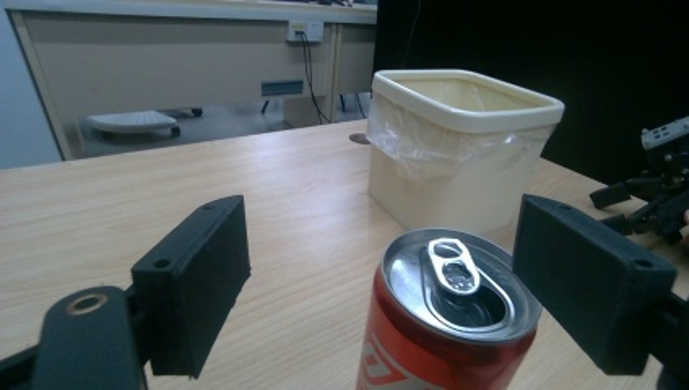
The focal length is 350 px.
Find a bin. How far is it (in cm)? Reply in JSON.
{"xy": [460, 129], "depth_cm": 30.2}
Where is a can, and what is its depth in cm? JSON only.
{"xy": [455, 311], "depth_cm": 12.2}
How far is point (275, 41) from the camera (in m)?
1.549
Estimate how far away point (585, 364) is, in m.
0.265
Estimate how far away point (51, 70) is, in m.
1.212
